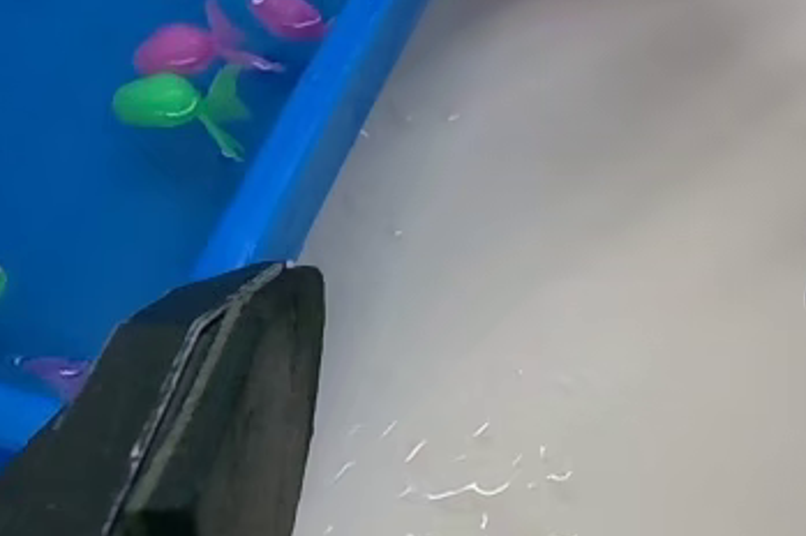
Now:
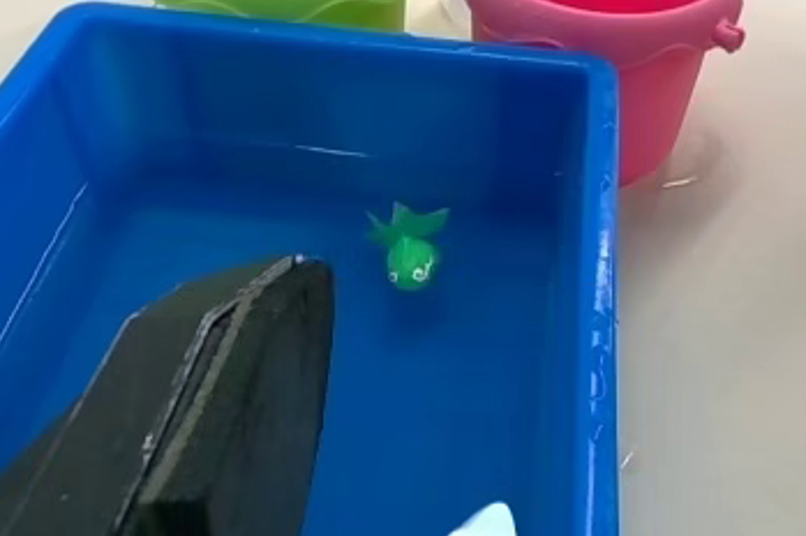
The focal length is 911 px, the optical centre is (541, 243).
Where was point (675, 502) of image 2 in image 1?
[477, 156]
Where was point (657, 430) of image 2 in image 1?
[485, 100]
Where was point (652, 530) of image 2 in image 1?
[446, 170]
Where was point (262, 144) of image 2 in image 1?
out of view
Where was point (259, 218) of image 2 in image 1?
out of view
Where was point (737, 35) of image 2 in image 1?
out of view
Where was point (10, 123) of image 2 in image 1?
out of view
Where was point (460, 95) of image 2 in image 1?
out of view
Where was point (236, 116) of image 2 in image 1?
out of view
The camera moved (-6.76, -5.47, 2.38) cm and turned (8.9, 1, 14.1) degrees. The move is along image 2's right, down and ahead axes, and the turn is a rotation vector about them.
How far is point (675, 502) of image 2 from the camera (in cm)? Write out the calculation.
In image 1: (477, 156)
Lens distortion: small
Without the rotation = (477, 156) rotated by (-8.9, -1, -14.1) degrees = (459, 317)
Parallax in x = 459 - 675 = -216 px
Pixels from centre = 459 - 541 = -82 px
Depth = (focal length * move right - pixels from centre * move ahead) / parallax = (911 * (-6.76) - (-82) * 2.38) / (-216) = (-6158.36 - (-195.16)) / (-216) = -5963.2 / (-216) = 27.6 cm
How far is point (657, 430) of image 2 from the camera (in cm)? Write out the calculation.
In image 1: (485, 100)
Lens distortion: small
Without the rotation = (485, 100) rotated by (-8.9, -1, -14.1) degrees = (454, 261)
Parallax in x = 454 - 657 = -203 px
Pixels from centre = 454 - 541 = -87 px
Depth = (focal length * move right - pixels from centre * move ahead) / parallax = (911 * (-6.76) - (-87) * 2.38) / (-203) = (-6158.36 - (-207.06)) / (-203) = -5951.3 / (-203) = 29.3 cm
